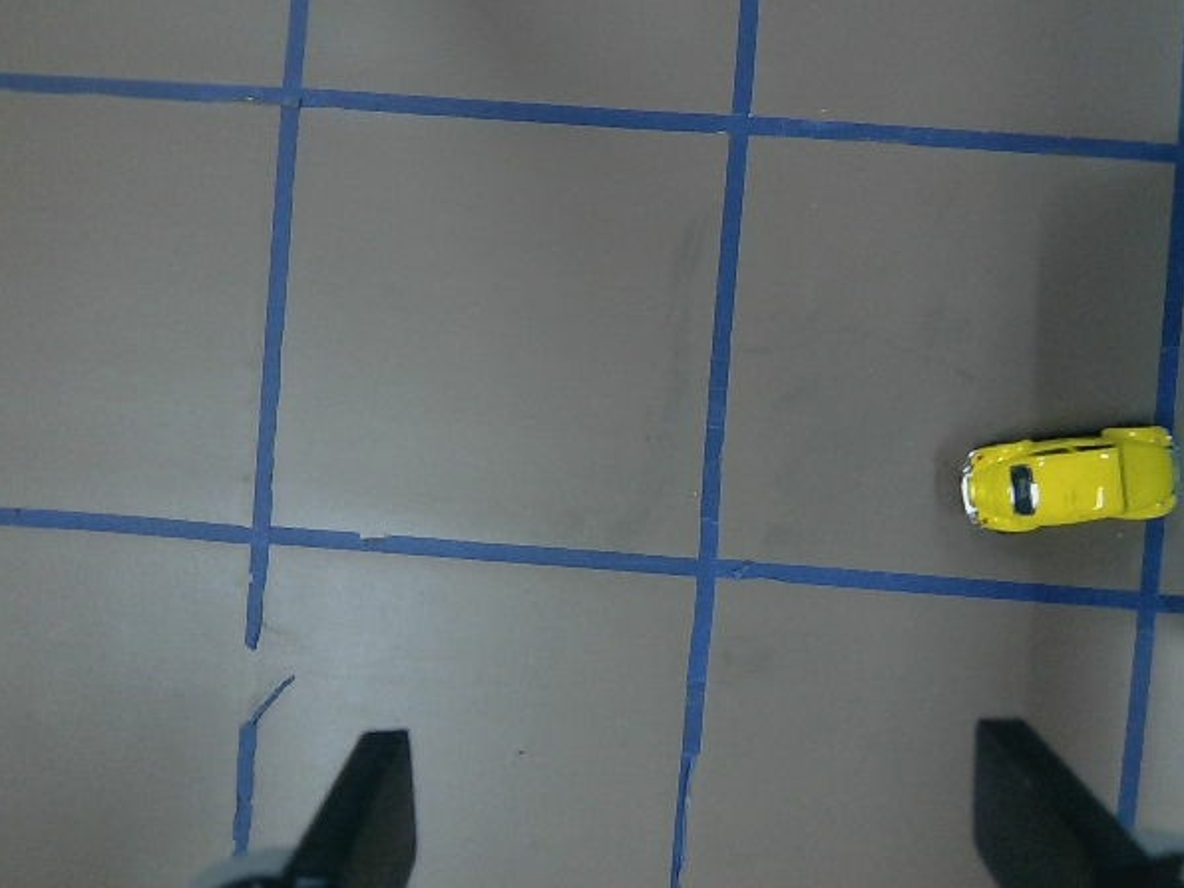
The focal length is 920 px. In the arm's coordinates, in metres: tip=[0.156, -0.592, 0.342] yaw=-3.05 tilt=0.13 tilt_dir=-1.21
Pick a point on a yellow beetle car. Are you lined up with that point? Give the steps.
Yellow beetle car: pixel (1027, 484)
Spot straight below the gripper: (666, 535)
Offset right in the image: about 0.182 m
Offset up in the image: about 0.027 m
Image right, in the arm's axes = (cos(yaw), sin(yaw)) = (cos(-3.05), sin(-3.05)) = (-0.996, -0.091)
Image up, in the arm's axes = (-sin(yaw), cos(yaw)) = (0.091, -0.996)
Move = offset right * image right + offset up * image up = 0.182 * (-0.996, -0.091) + 0.027 * (0.091, -0.996) = (-0.179, -0.043) m
Goal = tip + move = (0.156, -0.592) + (-0.179, -0.043) = (-0.023, -0.635) m
Length of the move = sqrt((-0.179)^2 + (-0.043)^2) = 0.184 m
Lined up (within 0.02 m)? 0.184 >= 0.02, so no
